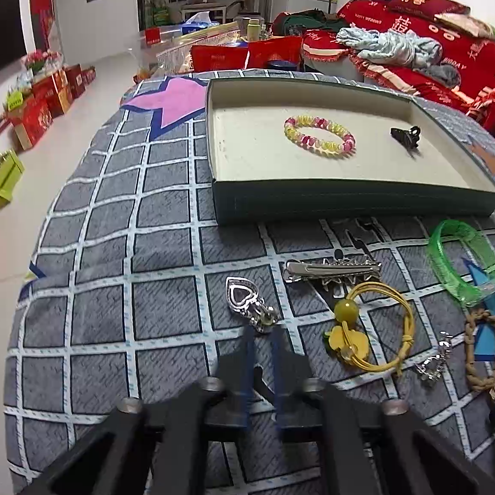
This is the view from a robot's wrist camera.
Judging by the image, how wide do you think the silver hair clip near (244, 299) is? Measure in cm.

1.6cm

